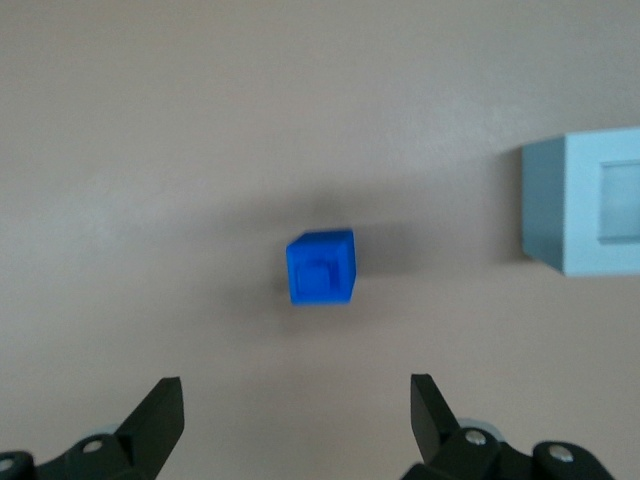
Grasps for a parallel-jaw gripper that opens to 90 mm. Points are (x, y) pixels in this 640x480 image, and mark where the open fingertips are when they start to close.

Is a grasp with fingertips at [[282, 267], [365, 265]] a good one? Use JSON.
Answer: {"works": true}

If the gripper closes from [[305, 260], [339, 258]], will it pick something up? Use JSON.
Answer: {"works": false, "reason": "too_narrow"}

